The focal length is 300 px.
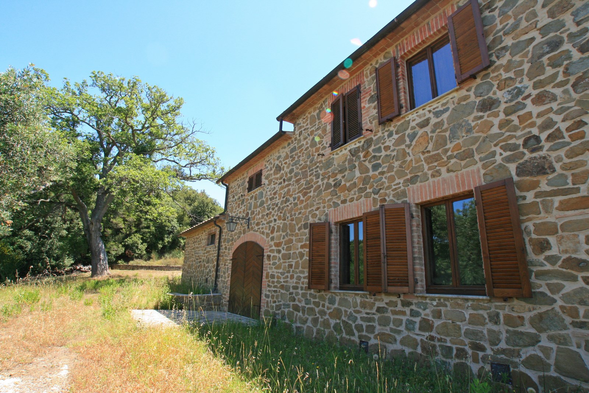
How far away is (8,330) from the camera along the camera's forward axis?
618cm

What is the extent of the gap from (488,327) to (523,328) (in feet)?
1.20

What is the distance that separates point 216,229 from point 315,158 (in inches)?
281

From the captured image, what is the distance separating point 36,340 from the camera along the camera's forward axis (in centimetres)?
576

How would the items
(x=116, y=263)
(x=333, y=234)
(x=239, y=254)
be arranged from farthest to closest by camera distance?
(x=116, y=263)
(x=239, y=254)
(x=333, y=234)

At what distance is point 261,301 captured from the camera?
8.45 metres

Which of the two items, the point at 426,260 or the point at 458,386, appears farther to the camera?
the point at 426,260

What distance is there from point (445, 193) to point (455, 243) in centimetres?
74

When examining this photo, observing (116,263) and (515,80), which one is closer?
(515,80)

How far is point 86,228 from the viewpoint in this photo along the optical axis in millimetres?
18094

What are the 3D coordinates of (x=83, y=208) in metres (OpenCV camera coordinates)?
(-12.73, 0.71, 17.91)

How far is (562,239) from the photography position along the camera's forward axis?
3.20 metres

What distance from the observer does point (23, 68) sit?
10906mm

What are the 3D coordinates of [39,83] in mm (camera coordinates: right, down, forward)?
(-9632, -4276, 11219)

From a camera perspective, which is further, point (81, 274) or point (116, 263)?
point (116, 263)

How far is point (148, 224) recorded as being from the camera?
29188mm

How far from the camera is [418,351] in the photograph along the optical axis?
4227 millimetres

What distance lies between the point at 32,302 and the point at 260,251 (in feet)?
21.6

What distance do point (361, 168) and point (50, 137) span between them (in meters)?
12.6

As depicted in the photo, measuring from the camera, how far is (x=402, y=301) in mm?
4590

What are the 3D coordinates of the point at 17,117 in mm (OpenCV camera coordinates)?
(-9512, -2721, 10195)

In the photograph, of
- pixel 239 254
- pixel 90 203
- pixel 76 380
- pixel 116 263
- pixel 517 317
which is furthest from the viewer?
pixel 116 263

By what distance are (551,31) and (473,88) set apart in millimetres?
982
